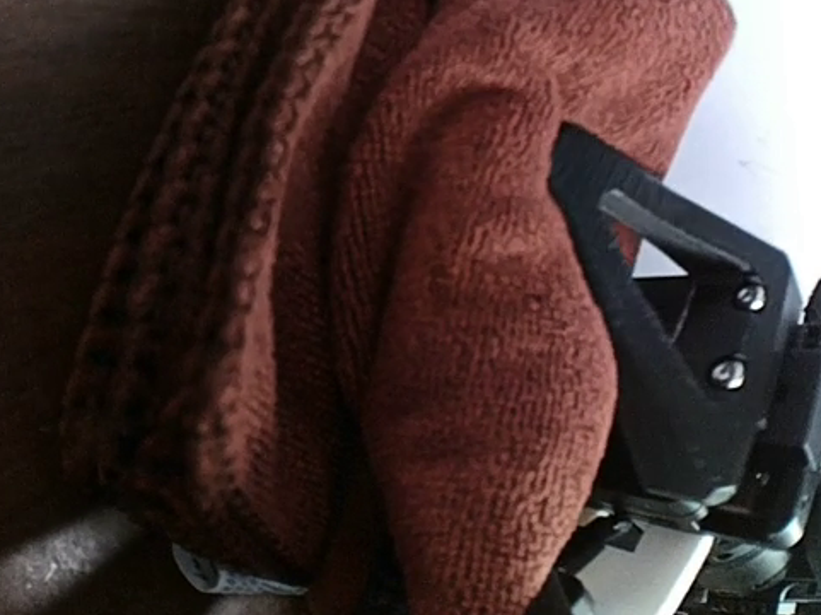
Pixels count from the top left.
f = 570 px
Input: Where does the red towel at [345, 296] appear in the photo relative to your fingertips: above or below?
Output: above
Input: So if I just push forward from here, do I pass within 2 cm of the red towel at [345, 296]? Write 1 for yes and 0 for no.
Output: 0
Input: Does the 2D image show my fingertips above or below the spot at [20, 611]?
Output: above
